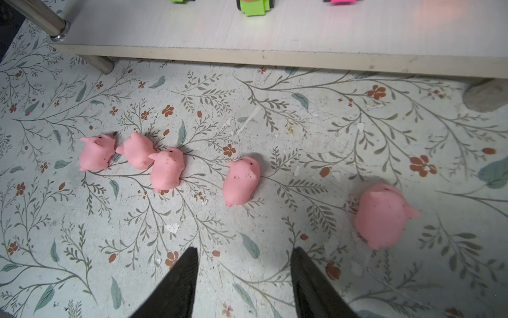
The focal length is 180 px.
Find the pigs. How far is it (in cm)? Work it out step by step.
Position in the image: (242, 180)
Edge pixels: (225, 178), (257, 185)
Span in the image = √((257 − 225)² + (185 − 178)²) = 33 px
True span ≈ 3.2 cm
Depth = focal length × true span / span in the image = 180 × 3.2 / 33 = 17.5 cm
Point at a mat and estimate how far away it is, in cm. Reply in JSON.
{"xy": [275, 124], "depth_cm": 19.7}
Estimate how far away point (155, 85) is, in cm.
25.5
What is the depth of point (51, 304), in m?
0.20
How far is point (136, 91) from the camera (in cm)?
26.1
